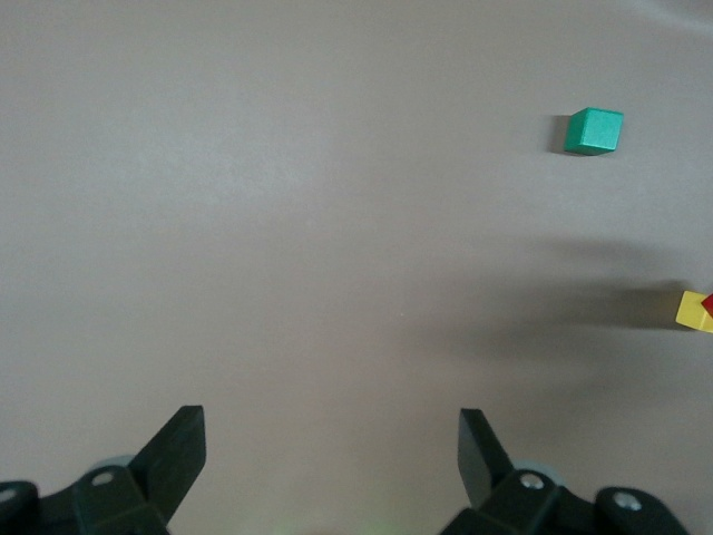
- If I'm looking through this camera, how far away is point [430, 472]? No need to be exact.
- Somewhere near 68 cm.
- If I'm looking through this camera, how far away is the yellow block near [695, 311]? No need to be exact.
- Somewhere near 62 cm.
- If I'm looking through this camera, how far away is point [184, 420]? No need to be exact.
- Somewhere near 14 cm.
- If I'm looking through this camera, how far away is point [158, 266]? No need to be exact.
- Somewhere near 65 cm.
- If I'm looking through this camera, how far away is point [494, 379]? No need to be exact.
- Somewhere near 66 cm.
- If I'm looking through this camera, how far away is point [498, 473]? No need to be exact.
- Somewhere near 12 cm.
